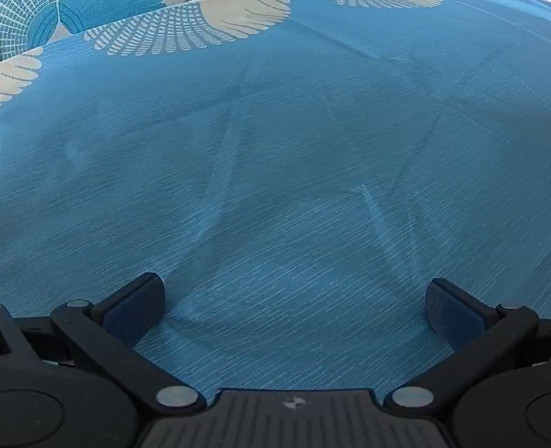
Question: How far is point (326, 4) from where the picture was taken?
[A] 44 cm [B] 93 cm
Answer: A

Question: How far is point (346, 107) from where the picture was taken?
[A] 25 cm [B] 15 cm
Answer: A

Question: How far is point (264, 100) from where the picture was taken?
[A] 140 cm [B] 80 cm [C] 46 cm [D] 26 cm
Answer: D

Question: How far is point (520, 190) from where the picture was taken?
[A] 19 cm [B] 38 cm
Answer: A

